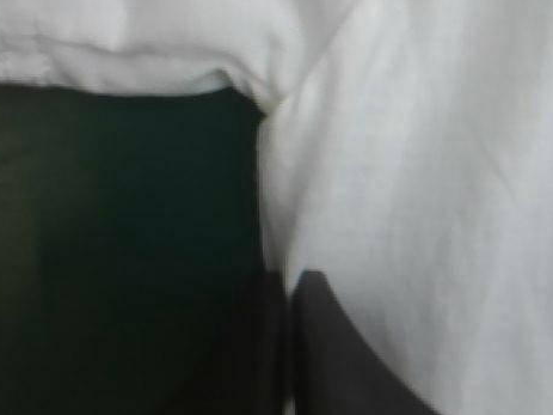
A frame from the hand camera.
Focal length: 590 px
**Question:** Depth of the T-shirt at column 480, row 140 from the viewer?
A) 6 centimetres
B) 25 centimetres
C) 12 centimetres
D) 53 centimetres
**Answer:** C) 12 centimetres

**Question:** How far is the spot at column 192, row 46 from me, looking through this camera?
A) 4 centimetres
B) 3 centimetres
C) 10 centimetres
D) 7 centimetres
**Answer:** C) 10 centimetres

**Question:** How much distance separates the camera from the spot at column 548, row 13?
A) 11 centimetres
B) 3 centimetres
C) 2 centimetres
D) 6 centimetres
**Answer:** A) 11 centimetres

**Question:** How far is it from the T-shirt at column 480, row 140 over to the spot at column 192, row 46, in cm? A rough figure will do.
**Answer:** 6 centimetres

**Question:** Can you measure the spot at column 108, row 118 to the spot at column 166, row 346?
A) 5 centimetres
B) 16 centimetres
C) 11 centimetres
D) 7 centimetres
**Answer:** A) 5 centimetres

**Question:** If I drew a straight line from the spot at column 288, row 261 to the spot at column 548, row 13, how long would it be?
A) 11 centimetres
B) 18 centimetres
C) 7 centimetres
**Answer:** C) 7 centimetres

